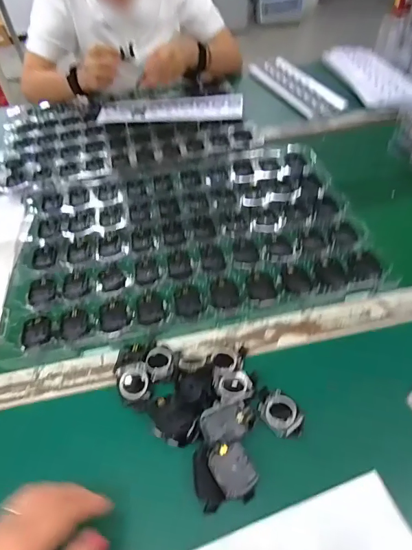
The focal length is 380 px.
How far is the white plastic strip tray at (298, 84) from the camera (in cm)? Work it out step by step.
Edge pixels: (252, 63), (331, 115)
Physical size ≈ 21.7 cm
Size in the image = sqrt((331 - 252)^2 + (115 - 63)^2) = 95 px
Distance from the camera = focal length * physical size / size in the image = 380 * 21.7 / 95 = 86.8 cm
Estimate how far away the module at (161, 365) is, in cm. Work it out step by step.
Edge pixels: (159, 345), (159, 381)
Physical size ≈ 4.0 cm
Size in the image = 381 - 345 = 36 px
Distance from the camera = focal length * physical size / size in the image = 380 * 4.0 / 36 = 42.2 cm
